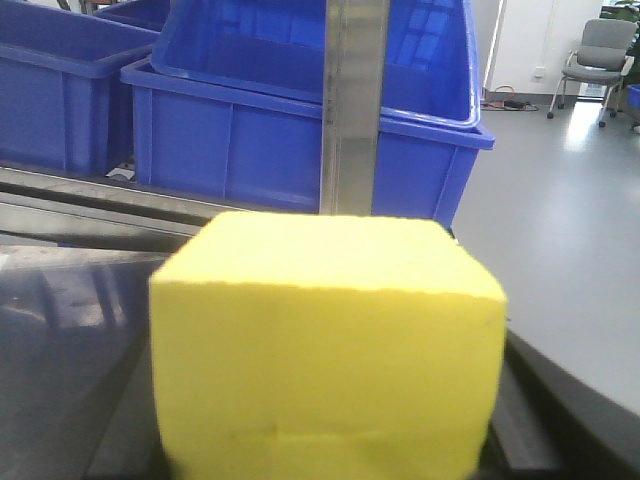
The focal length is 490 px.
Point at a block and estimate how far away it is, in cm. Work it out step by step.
Location: (327, 347)
Endpoints: (152, 346), (502, 346)
Size in the image = 502 − 152 = 350 px
Actual size ≈ 5.5 cm
Distance from the camera = focal length × actual size / size in the image = 490 × 5.5 / 350 = 7.7 cm
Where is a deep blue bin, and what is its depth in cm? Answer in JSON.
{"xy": [254, 45], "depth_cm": 89.9}
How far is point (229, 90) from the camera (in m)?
0.61
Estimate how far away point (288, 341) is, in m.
0.07
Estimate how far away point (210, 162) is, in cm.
66.5
